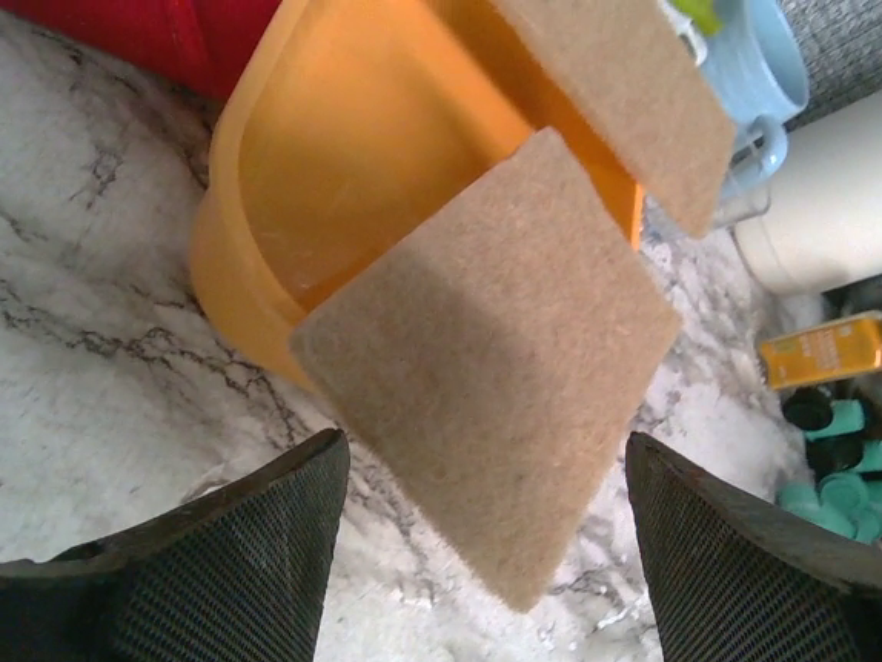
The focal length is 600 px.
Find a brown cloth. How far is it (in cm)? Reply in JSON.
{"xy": [489, 357], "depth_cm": 17.6}
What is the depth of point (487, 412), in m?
0.171
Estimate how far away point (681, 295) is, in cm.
42.0
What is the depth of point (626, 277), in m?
0.234
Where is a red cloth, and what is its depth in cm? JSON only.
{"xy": [195, 42], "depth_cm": 17.8}
